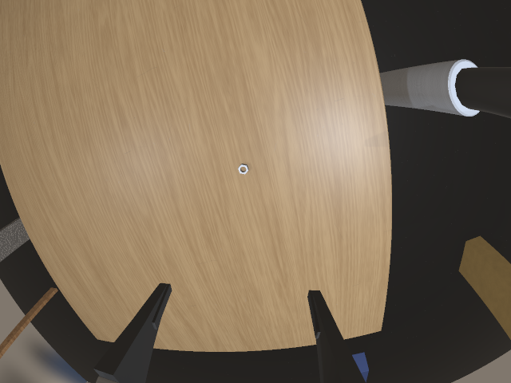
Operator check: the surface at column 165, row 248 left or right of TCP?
Pretty sure it's left.

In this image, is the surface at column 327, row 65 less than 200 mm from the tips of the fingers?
No

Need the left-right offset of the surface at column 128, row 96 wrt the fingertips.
It comes to 186 mm to the left.

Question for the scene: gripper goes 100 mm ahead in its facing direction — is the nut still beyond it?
Yes

